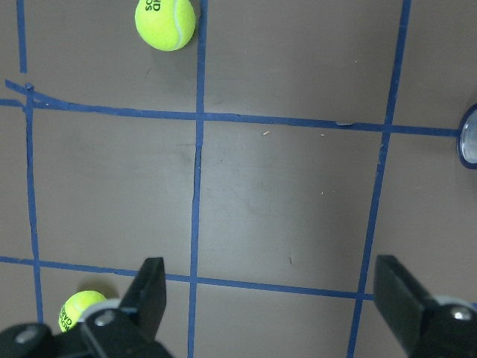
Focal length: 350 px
Query: What is the depth gap between the gripper fingertips and the tennis ball located at (165, 22), along the approach direction only, in millimetres? Answer in a sentence.
Result: Ignoring sideways offset, the tennis ball located at (165, 22) is ahead of the fingertips along the tool axis by 244 millimetres.
Query: How far does the tennis ball located at (165, 22) sit to either side of the jaws, in millimetres? Answer in a sentence.
Result: The TCP must translate sideways to align with the tennis ball located at (165, 22), by 101 millimetres to the left.
Query: How far do you have to raise or lower the gripper, in its own frame, to point straight at the tennis ball located at (165, 22), in millimetres? Answer in a sentence.
Result: In the eye-in-hand camera, the up/down gap between the gripper's aim and the tennis ball located at (165, 22) is 156 millimetres up.
